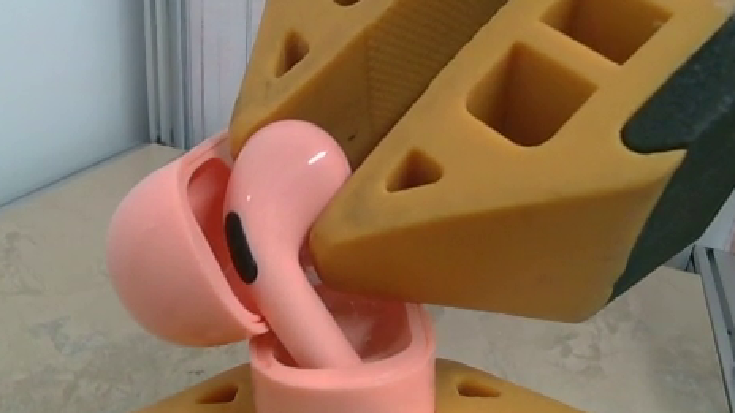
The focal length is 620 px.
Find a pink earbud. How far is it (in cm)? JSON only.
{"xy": [292, 166], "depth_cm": 7.0}
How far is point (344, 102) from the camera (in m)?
0.08
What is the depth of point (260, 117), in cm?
7.8
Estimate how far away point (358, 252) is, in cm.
6.9
